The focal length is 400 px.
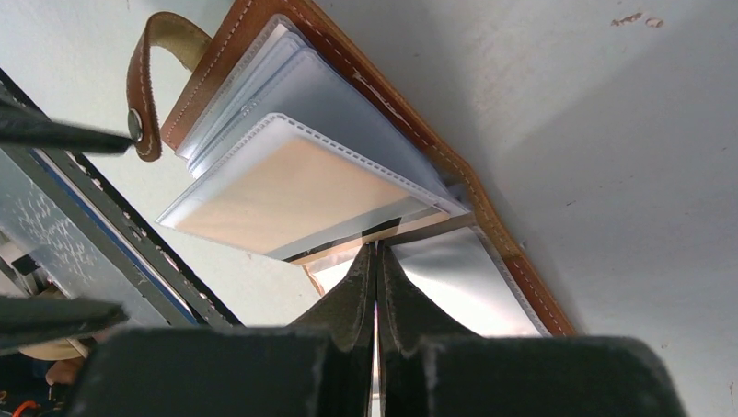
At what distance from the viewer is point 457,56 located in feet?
0.32

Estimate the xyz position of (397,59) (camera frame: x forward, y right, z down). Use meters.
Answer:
(0.106, 0.008, -0.040)

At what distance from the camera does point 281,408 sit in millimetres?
30

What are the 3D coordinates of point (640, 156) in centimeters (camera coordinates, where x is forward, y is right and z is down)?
(8.6, 6.0, -1.2)

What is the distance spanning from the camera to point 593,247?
104 millimetres

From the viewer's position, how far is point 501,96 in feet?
0.32

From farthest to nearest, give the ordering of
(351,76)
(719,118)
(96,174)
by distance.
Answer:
(96,174), (351,76), (719,118)

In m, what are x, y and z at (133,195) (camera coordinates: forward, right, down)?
(0.269, -0.157, -0.009)

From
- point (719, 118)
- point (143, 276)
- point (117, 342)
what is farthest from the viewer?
point (143, 276)

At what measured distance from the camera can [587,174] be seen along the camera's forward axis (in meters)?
0.09

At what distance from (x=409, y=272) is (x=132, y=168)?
19.6 centimetres

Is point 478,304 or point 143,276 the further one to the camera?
point 143,276

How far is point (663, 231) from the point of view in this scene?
0.09 metres

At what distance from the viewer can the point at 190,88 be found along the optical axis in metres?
0.12

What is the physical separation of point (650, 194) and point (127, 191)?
0.965ft

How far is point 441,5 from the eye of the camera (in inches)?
3.63

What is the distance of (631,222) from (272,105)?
0.10 m

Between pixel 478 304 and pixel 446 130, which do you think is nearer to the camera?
pixel 446 130

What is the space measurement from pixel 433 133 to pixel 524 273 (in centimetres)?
4.9

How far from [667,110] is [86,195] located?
1.245ft

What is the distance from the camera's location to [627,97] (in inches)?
3.19

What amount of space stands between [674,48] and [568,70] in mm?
19

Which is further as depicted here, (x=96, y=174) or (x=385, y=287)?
(x=96, y=174)
